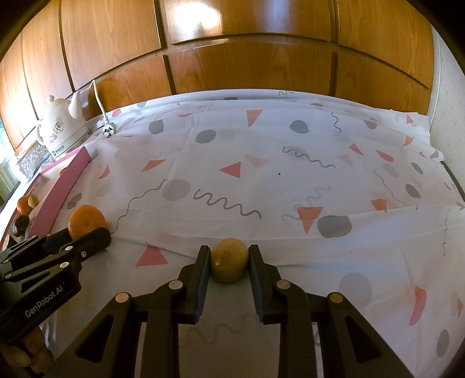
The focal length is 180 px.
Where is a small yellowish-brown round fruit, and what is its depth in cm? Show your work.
Pixel: (230, 259)
Opposite edges: (229, 237), (229, 283)
Size in the image = 283 − 237 = 46 px
True size ≈ 2.9 cm
Depth = focal length × true size / size in the image = 180 × 2.9 / 46 = 11.3 cm
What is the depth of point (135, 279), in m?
0.112
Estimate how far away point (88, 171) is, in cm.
22.2
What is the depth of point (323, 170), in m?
0.177
